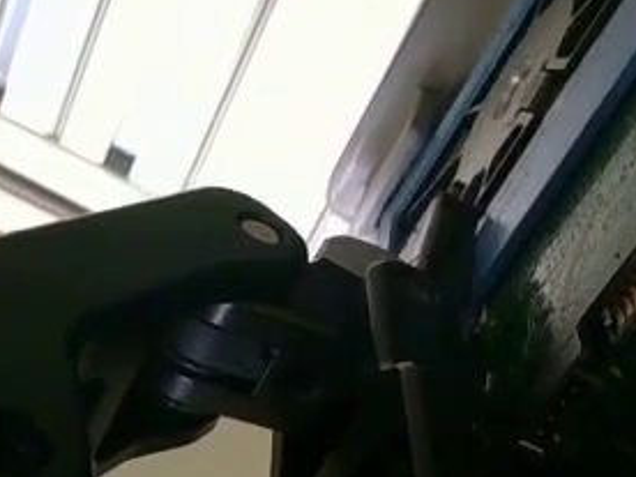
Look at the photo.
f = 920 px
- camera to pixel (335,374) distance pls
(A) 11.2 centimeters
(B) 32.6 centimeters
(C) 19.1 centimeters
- A
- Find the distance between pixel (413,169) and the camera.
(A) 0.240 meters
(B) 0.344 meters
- A
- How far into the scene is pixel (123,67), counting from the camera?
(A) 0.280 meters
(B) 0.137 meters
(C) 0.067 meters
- A
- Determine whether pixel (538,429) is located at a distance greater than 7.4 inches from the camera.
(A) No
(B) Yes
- A
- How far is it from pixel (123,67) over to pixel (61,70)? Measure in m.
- 0.019 meters
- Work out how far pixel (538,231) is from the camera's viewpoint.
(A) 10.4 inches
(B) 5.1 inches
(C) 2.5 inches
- B
